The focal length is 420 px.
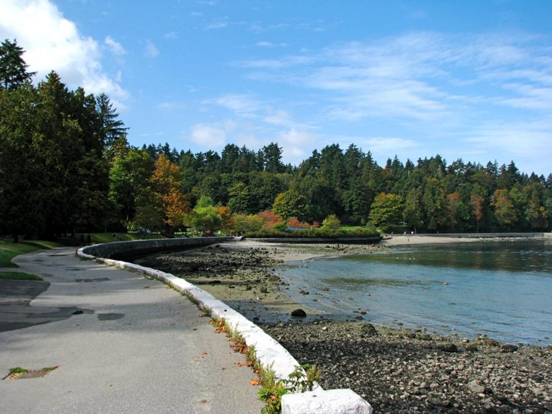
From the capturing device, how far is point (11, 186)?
34281 millimetres

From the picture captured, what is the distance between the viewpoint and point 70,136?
40062 millimetres

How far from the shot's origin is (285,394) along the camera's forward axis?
3.96 meters

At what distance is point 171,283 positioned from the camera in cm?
1358

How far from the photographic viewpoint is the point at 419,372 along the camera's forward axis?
24.2 ft

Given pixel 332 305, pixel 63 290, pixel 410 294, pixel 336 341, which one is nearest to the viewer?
pixel 336 341

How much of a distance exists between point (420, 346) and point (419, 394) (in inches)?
146

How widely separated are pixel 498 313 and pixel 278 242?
61425 mm

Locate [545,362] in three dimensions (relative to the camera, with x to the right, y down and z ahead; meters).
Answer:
(5.99, 3.46, 9.33)

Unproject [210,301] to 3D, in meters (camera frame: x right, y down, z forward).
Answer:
(-1.56, 2.23, 9.94)

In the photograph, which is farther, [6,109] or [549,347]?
[6,109]

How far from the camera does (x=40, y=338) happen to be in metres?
7.29

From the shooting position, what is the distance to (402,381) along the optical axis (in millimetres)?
6754

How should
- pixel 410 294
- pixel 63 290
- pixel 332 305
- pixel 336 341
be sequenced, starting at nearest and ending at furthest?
pixel 336 341 < pixel 63 290 < pixel 332 305 < pixel 410 294

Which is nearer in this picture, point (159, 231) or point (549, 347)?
point (549, 347)

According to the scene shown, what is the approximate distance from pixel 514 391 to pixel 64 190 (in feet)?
128

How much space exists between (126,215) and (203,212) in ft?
55.5

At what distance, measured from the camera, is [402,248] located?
69.2 m

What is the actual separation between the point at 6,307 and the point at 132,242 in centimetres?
3231

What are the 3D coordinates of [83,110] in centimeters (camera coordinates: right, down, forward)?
(-2125, -1068, 4638)

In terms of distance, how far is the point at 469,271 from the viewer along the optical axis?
101ft

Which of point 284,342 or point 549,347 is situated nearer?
point 284,342

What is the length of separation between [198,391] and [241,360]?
1.24 metres
